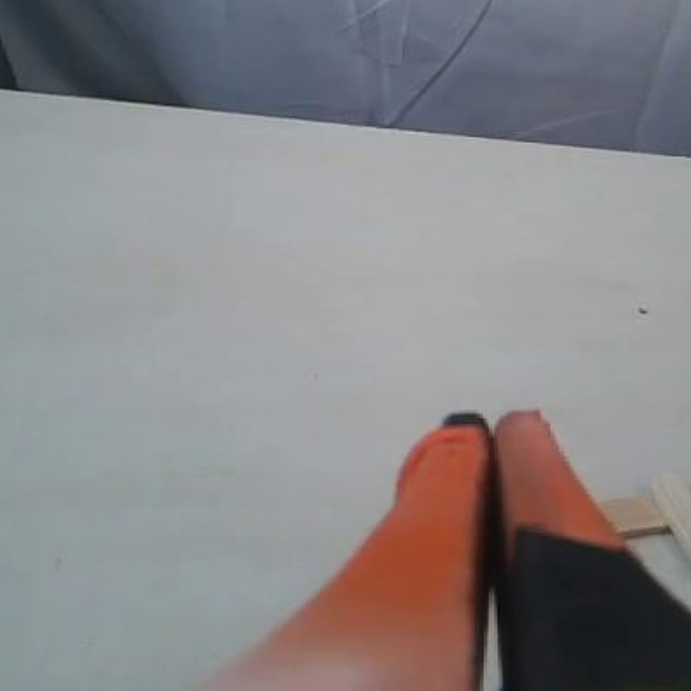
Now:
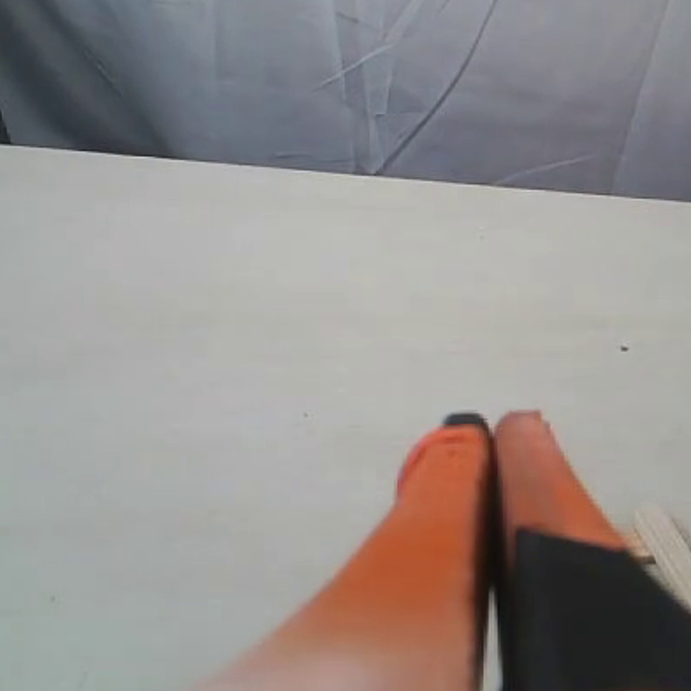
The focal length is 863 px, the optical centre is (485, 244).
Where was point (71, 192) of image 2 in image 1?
[77, 140]
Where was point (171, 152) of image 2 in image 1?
[180, 98]
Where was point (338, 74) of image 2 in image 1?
[352, 21]
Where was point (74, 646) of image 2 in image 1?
[82, 609]
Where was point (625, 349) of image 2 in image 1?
[643, 312]
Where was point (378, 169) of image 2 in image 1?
[393, 120]
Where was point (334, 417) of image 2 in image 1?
[347, 379]
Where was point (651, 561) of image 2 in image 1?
[666, 531]
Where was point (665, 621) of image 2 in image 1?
on the gripper
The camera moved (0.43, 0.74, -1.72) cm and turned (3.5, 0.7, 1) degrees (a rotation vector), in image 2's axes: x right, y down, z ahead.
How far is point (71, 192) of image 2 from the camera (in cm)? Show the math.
In image 1: (77, 140)
Lens distortion: small
With the camera's turn undone = (77, 140) rotated by (-3.5, -0.7, -1) degrees = (65, 200)
Parallax in y = 200 − 192 = 8 px, too small to triangulate
Estimated depth ≈ 61.8 cm
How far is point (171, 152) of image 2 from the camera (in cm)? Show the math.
In image 1: (180, 98)
Lens distortion: small
With the camera's turn undone = (180, 98) rotated by (-3.5, -0.7, -1) degrees = (169, 157)
Parallax in y = 157 − 152 = 5 px, too small to triangulate
Estimated depth ≈ 87.9 cm
